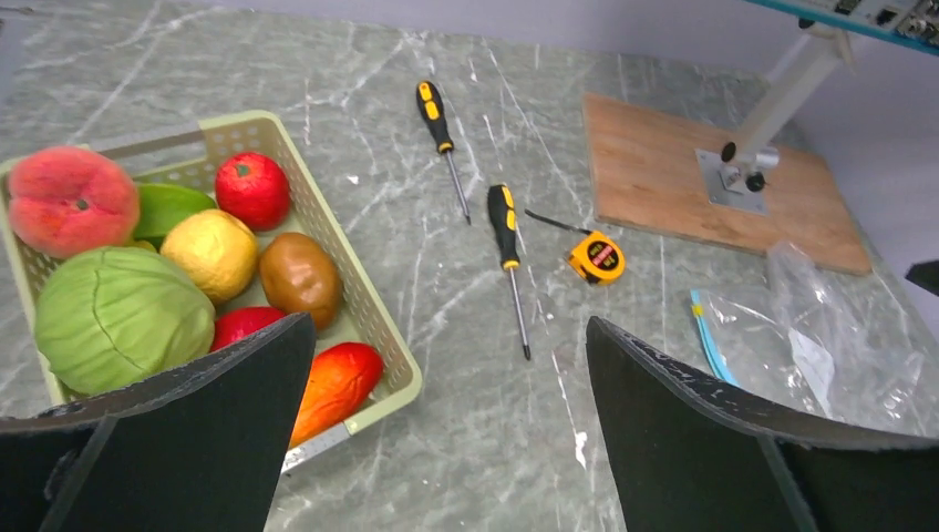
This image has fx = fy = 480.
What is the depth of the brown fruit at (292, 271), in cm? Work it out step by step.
True size: about 7.3 cm
Opposite edges: (262, 256), (341, 297)
Size in pixels = sqrt((341 - 262)^2 + (297 - 256)^2) = 89 px
Distance = focal length * true size / size in pixels = 480 * 7.3 / 89 = 39.4 cm
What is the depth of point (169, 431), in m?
0.078
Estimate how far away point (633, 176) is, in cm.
63.3
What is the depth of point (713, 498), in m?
0.073
